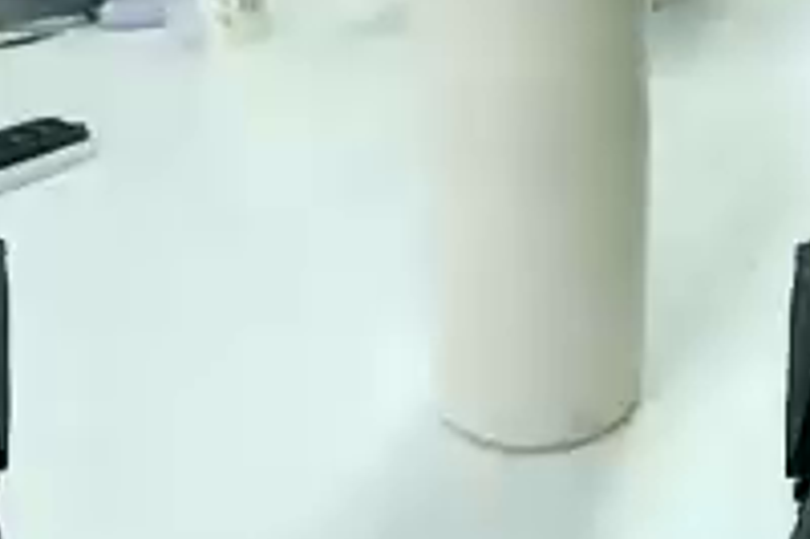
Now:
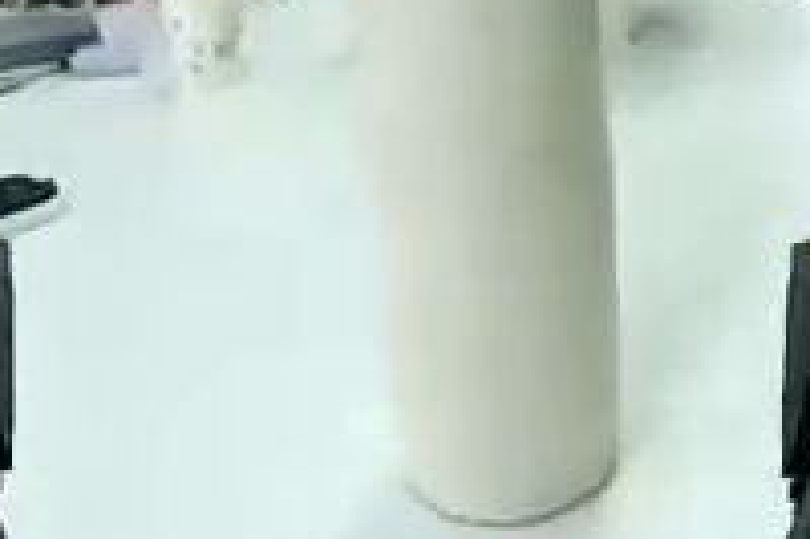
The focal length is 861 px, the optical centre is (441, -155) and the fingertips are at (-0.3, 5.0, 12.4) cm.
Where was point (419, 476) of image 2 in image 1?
[451, 405]
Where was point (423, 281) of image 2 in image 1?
[468, 208]
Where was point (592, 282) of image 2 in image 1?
[627, 224]
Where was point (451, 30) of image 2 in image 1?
out of view
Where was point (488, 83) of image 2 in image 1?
[539, 16]
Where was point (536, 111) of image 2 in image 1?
[580, 56]
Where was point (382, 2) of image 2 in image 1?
out of view
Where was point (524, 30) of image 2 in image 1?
out of view
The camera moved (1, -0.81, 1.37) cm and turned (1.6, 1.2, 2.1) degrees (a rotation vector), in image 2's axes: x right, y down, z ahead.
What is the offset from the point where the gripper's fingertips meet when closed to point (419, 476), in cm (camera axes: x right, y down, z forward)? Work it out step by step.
In image 1: (451, 405)
Lens distortion: too large to triangulate
Depth by eye ≈ 19.3 cm
Right of the camera ≈ -0.6 cm
Down from the camera ≈ 17.6 cm
Offset = (right, down, depth) − fingertips = (-0.6, 17.6, 19.3) − (-0.3, 5.0, 12.4) = (-0.3, 12.6, 6.9) cm
If I closed now, would that point be between the fingertips? no
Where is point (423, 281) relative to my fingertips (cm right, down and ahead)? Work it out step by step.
In image 1: (468, 208)
Lens distortion: too large to triangulate
Depth by eye ≈ 18.7 cm
Right of the camera ≈ -0.4 cm
Down from the camera ≈ 10.4 cm
Offset = (right, down, depth) − fingertips = (-0.4, 10.4, 18.7) − (-0.3, 5.0, 12.4) = (-0.1, 5.4, 6.3) cm
If I closed now, would that point be between the fingertips? no
